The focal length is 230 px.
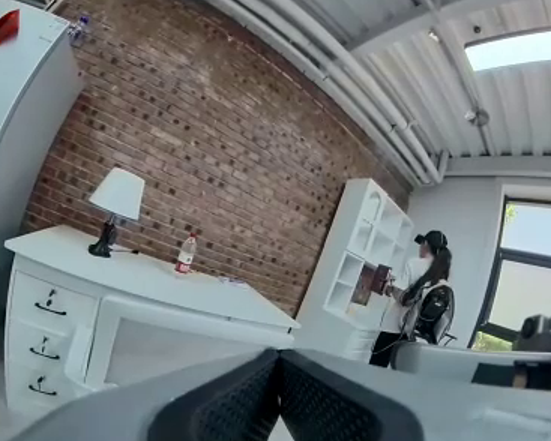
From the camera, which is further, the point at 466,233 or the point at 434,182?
the point at 434,182

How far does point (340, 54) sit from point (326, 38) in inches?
6.19

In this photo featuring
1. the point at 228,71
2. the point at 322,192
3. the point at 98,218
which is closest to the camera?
the point at 98,218

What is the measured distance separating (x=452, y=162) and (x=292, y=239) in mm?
2307

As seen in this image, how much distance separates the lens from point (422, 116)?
209.2 centimetres

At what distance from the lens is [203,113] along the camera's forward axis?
1427 millimetres

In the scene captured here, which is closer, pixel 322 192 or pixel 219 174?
pixel 219 174

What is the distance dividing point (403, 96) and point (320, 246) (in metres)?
1.737

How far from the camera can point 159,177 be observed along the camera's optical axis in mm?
1323

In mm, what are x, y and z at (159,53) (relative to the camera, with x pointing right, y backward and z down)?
(-753, -1234, -1112)

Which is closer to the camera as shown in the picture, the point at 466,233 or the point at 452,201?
the point at 466,233

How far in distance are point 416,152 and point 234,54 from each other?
6.337 ft

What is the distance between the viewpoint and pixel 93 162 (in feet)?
3.658

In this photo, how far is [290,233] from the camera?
1849 mm

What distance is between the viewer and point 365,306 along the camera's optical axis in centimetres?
239.4

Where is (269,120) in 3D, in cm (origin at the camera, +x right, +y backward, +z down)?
(-4.7, -168.1, -76.7)

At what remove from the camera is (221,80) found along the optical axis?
146.6 cm

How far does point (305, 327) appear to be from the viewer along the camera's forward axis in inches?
68.80

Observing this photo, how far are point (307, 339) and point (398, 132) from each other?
2147 mm

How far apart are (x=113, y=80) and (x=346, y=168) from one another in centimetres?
198.5

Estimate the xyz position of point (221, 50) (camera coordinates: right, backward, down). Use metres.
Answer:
(-0.391, -1.443, -1.248)

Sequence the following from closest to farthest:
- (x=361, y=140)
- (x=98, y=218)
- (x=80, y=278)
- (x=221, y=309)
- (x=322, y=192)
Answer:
(x=80, y=278) < (x=221, y=309) < (x=98, y=218) < (x=322, y=192) < (x=361, y=140)

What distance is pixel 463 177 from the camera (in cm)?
233.1
